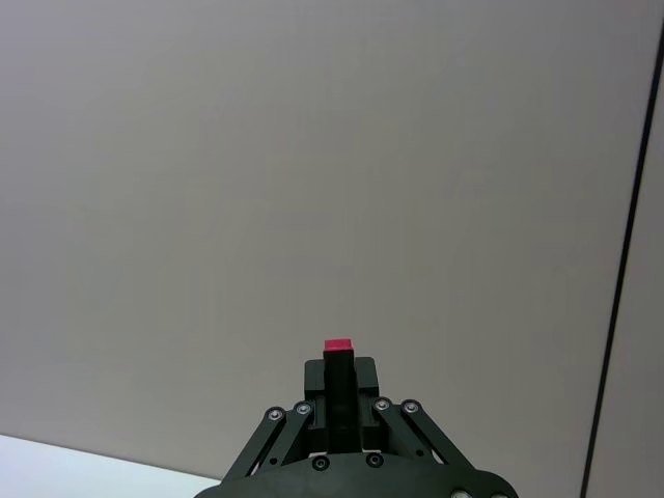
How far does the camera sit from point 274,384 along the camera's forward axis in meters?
0.366

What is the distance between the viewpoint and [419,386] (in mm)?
326

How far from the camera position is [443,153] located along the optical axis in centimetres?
27.1

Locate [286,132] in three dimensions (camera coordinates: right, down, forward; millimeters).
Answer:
(-32, -85, 296)

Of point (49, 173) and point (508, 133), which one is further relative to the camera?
point (49, 173)

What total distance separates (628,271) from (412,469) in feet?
0.770

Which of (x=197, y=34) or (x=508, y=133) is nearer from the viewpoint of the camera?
(x=508, y=133)

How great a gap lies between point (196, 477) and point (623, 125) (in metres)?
0.482

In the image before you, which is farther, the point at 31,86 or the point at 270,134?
the point at 31,86

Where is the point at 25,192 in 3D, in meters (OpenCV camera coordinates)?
(-0.284, -0.053, 0.376)

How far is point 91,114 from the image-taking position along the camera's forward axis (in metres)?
0.335

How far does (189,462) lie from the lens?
42.5 centimetres

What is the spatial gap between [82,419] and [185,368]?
0.554 ft

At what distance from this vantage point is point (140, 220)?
354mm

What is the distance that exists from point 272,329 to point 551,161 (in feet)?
0.802

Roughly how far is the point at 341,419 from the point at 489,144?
0.200 meters

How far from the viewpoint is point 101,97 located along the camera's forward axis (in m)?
0.328

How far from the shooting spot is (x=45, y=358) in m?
0.437

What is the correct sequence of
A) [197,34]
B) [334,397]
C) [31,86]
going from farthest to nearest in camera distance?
[31,86] → [197,34] → [334,397]

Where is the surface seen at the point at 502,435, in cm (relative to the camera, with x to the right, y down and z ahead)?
(13.5, 14.6, 31.8)

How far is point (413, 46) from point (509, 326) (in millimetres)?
202

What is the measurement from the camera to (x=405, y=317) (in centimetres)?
31.3

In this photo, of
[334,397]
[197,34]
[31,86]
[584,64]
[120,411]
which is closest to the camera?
[334,397]
